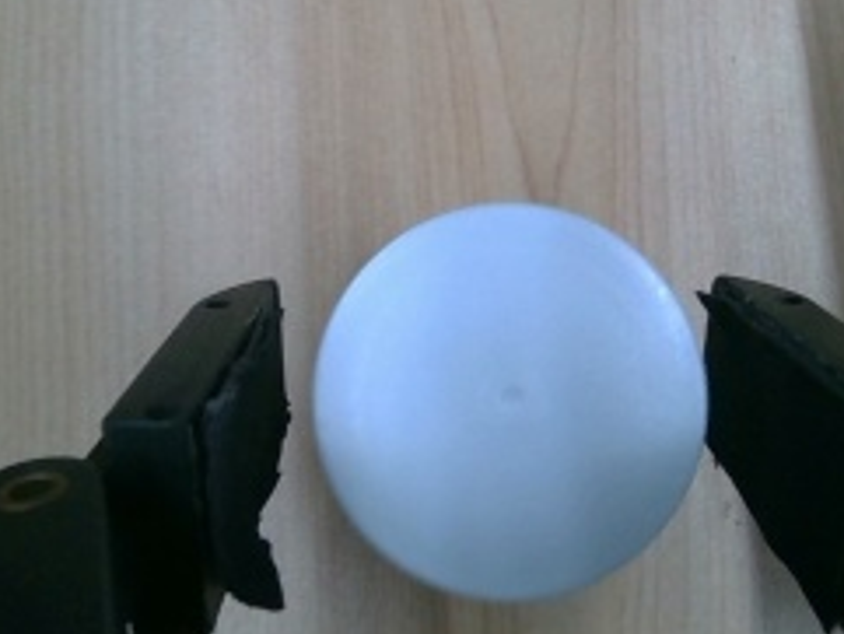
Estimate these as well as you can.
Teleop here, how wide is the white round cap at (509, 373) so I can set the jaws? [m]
Around 0.039 m, I'd say.
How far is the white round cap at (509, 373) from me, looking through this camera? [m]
Looks like 0.077 m.
